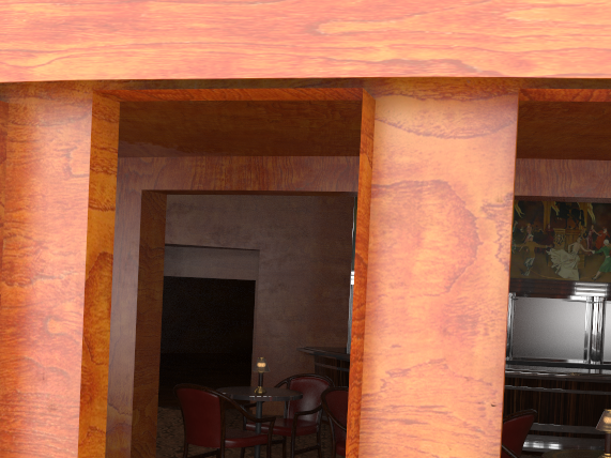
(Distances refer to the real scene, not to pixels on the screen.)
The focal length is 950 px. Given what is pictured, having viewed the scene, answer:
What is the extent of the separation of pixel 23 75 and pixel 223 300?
24.7 m

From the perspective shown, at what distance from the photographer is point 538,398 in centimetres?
1141

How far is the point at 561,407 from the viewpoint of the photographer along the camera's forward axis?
11.4 m

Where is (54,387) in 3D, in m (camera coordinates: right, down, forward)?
(-0.82, 0.52, 3.10)

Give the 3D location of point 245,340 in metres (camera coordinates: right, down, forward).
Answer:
(-1.75, 3.27, 27.72)

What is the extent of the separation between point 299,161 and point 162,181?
913 millimetres

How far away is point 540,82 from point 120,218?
3775mm

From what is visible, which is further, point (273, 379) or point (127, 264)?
point (273, 379)

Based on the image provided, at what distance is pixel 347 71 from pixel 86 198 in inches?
39.3

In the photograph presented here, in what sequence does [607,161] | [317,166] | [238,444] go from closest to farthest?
[607,161]
[317,166]
[238,444]

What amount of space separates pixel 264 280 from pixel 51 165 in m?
11.0

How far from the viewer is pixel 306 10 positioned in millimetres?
2688

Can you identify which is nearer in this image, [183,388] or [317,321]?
[183,388]

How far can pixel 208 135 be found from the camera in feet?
16.2

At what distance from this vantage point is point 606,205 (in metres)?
14.4

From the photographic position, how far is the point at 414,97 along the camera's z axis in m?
2.80

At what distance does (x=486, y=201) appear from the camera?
2.72 meters

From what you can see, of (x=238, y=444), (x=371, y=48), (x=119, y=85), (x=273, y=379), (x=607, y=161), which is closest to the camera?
(x=371, y=48)

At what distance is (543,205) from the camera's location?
14.4 metres

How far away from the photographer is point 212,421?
6.34m

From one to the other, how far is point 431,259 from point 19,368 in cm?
142

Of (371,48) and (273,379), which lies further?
(273,379)

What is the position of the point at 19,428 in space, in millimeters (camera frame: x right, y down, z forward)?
(-939, 657, 3133)
